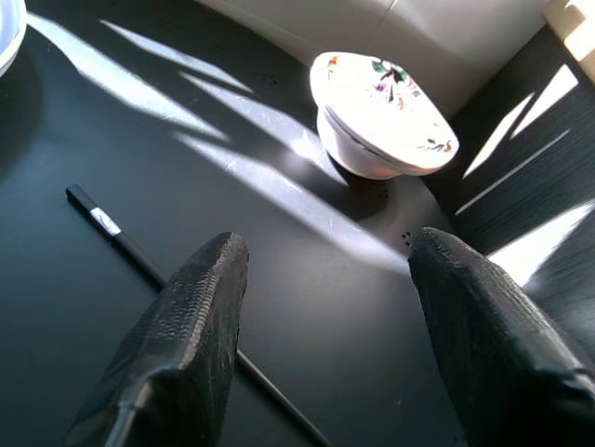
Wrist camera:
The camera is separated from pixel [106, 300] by 200 mm.
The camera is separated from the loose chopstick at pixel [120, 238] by 220 mm.
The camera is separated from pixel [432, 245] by 89 mm.
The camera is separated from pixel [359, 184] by 360 mm.
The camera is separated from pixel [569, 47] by 352 mm.
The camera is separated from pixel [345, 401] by 228 mm.
